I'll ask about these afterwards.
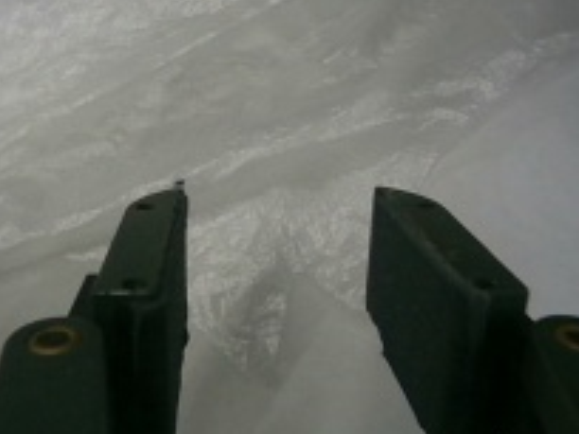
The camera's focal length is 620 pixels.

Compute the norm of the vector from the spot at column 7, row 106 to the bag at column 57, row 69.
17 mm
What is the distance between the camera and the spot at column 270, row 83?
158 mm
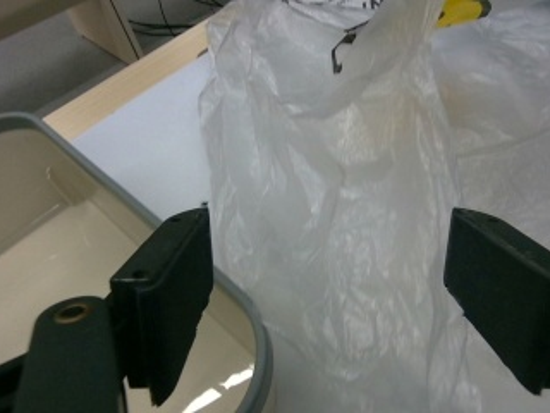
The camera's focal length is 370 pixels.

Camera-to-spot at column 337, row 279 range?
247 mm
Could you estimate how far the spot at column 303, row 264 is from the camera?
257 mm
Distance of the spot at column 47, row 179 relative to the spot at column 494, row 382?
337 mm
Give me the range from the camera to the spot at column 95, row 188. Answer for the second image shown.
248 mm
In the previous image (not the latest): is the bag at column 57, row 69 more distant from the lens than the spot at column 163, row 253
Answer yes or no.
yes
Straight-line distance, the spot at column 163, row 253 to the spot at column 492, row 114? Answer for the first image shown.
105 mm
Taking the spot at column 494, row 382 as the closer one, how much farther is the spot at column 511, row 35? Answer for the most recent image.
188 mm
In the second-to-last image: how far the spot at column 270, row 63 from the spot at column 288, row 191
37 mm
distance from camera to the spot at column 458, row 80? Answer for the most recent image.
354 mm
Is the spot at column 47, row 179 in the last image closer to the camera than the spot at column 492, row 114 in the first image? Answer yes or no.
no
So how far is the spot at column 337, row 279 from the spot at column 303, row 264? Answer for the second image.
26 mm
